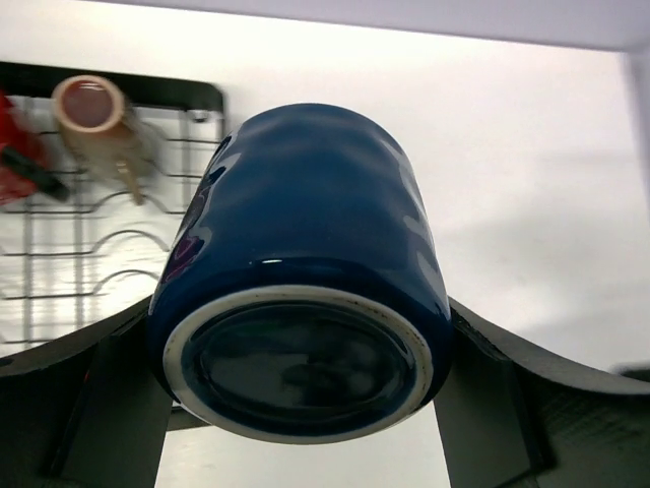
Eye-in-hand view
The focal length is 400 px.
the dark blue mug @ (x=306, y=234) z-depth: 8.9 centimetres
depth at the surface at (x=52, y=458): 7.1 centimetres
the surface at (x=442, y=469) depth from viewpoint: 44.5 centimetres
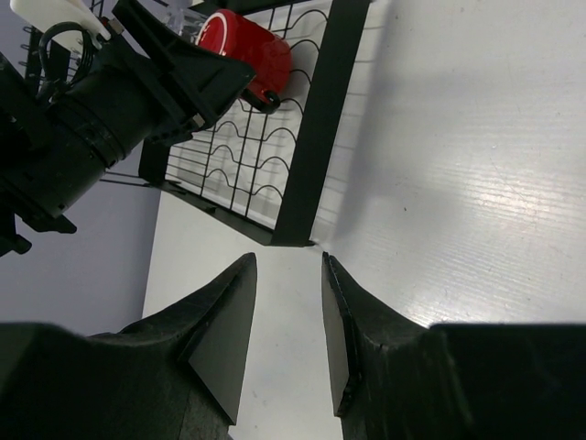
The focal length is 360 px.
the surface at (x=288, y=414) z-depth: 42.5 centimetres
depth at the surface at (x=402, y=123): 34.5 centimetres
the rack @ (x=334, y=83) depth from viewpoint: 35.5 centimetres
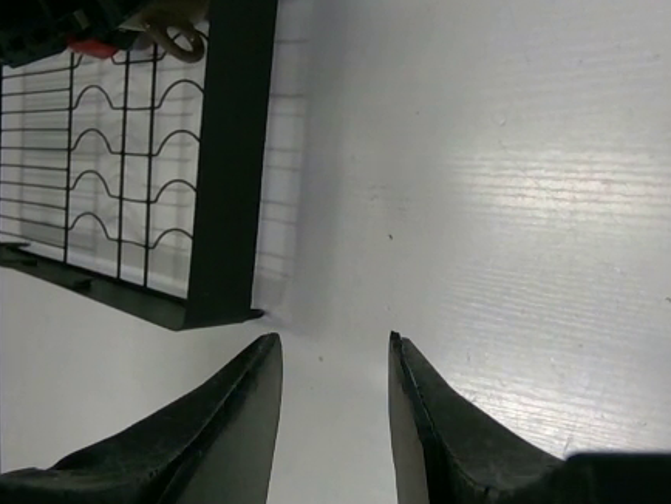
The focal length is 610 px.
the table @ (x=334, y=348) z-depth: 38.5 centimetres
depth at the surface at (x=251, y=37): 36.8 centimetres
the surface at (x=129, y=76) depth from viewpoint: 49.4 centimetres
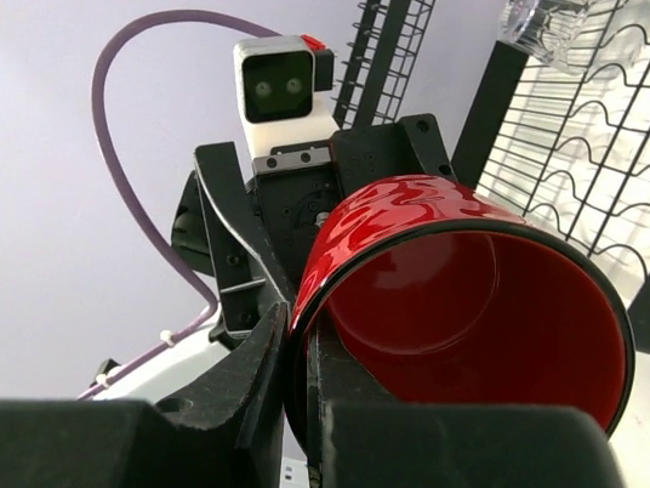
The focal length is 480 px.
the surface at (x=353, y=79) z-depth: 60.7 centimetres
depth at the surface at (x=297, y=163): 27.2 centimetres
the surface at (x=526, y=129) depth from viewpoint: 58.4 centimetres
